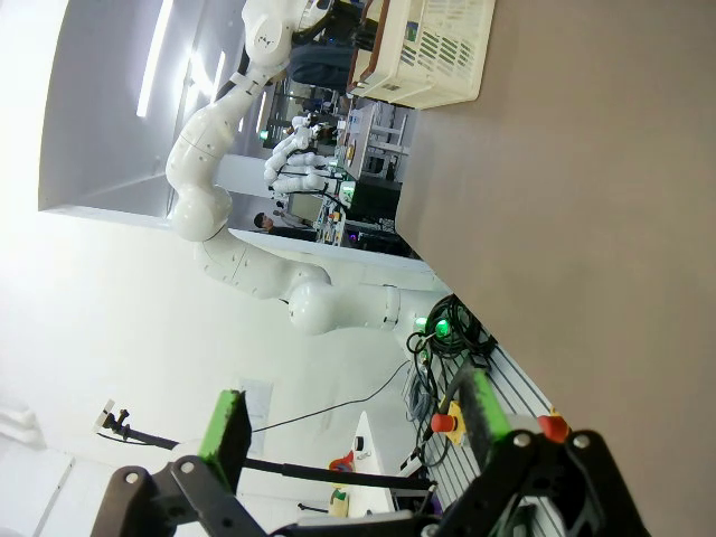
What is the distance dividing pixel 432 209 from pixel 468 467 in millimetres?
547

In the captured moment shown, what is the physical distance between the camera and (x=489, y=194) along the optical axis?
602 millimetres

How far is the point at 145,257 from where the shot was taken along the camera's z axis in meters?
1.73

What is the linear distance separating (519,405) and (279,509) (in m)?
2.12

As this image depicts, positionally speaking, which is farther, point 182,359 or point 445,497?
point 182,359

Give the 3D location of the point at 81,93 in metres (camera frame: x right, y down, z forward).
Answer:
(-1.568, -1.034, 1.738)

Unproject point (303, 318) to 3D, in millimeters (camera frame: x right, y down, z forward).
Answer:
(-121, 96, 902)

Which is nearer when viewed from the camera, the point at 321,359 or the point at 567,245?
the point at 567,245

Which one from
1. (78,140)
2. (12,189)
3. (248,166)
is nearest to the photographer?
(12,189)

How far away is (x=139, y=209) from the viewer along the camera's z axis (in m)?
2.96

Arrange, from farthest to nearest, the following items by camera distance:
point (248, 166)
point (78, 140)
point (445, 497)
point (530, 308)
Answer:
point (248, 166) → point (78, 140) → point (445, 497) → point (530, 308)

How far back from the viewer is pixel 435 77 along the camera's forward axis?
643 mm

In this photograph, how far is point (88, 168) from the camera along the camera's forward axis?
2.06m

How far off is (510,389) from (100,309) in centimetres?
193.5

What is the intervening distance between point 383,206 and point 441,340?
187.1cm

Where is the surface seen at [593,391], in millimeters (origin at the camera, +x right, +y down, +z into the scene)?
(225, 110, 329)

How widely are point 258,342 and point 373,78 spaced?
1.51 metres

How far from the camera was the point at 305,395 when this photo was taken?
204.9cm

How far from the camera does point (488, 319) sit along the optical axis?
21.76 inches

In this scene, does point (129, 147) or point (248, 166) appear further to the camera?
point (248, 166)

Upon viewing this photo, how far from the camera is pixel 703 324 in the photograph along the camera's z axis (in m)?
0.22

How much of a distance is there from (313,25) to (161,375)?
1851mm

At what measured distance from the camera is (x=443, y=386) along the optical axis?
913 millimetres
